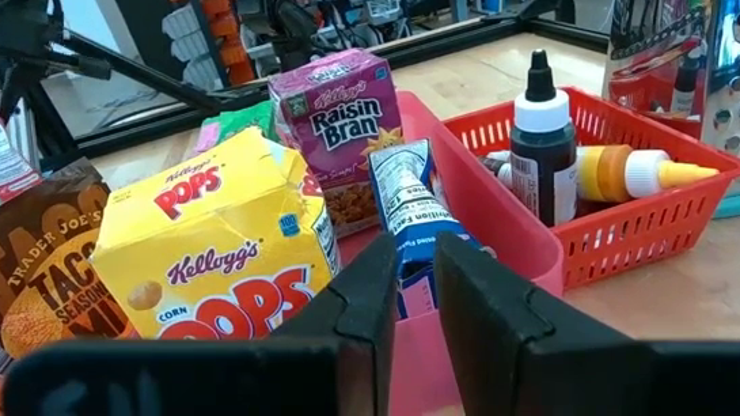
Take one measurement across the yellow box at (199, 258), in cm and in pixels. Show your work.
Real size ≈ 7.1 cm
Endpoints: (116, 298), (323, 199)
Apparent size = √((323 - 116)² + (298 - 199)²) = 229 px
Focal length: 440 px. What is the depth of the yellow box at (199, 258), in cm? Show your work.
Distance from the camera = focal length · real size / apparent size = 440 · 7.1 / 229 = 13.6 cm
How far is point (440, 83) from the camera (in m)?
0.565
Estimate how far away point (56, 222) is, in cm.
19.3
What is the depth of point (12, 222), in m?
0.180
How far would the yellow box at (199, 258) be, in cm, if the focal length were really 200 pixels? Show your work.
Distance from the camera = focal length · real size / apparent size = 200 · 7.1 / 229 = 6.2 cm
